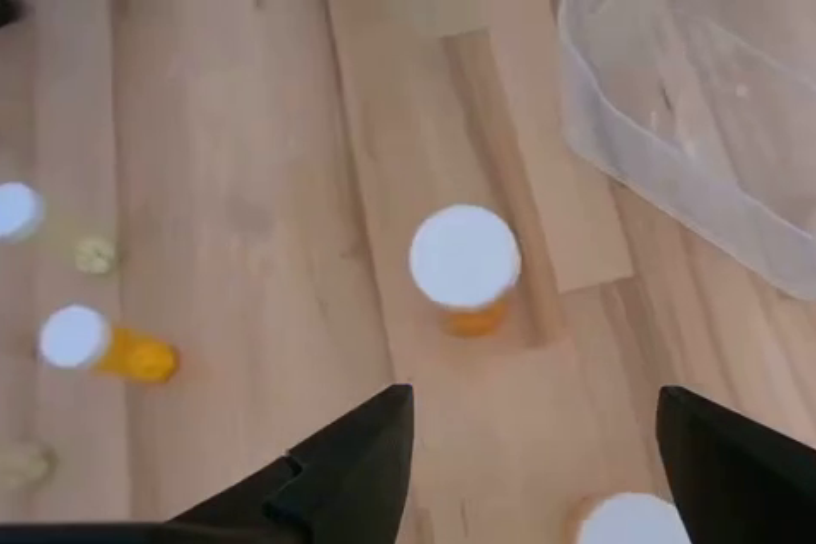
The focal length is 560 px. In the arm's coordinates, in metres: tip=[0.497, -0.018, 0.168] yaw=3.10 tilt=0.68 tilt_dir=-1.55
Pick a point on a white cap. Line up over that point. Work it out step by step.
White cap: at (466, 255)
Where the gripper would land: (529, 461)
Gap right in the image ≈ -0.026 m
Gap up in the image ≈ 0.078 m
Image right, in the arm's axes = (cos(yaw), sin(yaw)) = (cos(3.10), sin(3.10)) = (-0.999, 0.042)
Image up, in the arm's axes = (-sin(yaw), cos(yaw)) = (-0.042, -0.999)
Move = gap right * image right + gap up * image up = -0.026 * (-0.999, 0.042) + 0.078 * (-0.042, -0.999) = (0.023, -0.079) m
Goal = tip + move = (0.497, -0.018) + (0.023, -0.079) = (0.520, -0.097) m
Distance to move = sqrt(0.023^2 + (-0.079)^2) = 0.082 m
Lined up already (within 0.02 m)? 0.082 >= 0.02, so no
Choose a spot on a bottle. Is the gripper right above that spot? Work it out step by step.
Bottle: at (86, 342)
Where the gripper would land: (529, 461)
Gap right in the image ≈ -0.185 m
Gap up in the image ≈ 0.043 m
Image right, in the arm's axes = (cos(yaw), sin(yaw)) = (cos(3.10), sin(3.10)) = (-0.999, 0.042)
Image up, in the arm's axes = (-sin(yaw), cos(yaw)) = (-0.042, -0.999)
Move = gap right * image right + gap up * image up = -0.185 * (-0.999, 0.042) + 0.043 * (-0.042, -0.999) = (0.183, -0.051) m
Goal = tip + move = (0.497, -0.018) + (0.183, -0.051) = (0.680, -0.069) m
Distance to move = sqrt(0.183^2 + (-0.051)^2) = 0.190 m
Lined up (within 0.02 m)? 0.190 >= 0.02, so no
